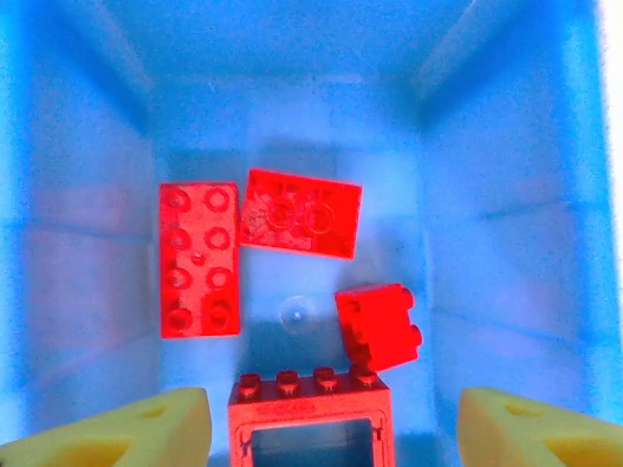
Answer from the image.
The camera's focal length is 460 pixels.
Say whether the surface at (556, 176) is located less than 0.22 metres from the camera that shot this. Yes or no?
yes
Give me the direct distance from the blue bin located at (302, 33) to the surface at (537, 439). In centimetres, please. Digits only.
15.7
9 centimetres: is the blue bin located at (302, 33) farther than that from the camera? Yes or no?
yes
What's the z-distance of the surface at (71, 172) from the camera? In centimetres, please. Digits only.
12.9
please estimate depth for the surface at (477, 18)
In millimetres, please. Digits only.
156
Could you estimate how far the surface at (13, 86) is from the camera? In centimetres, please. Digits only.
10.3
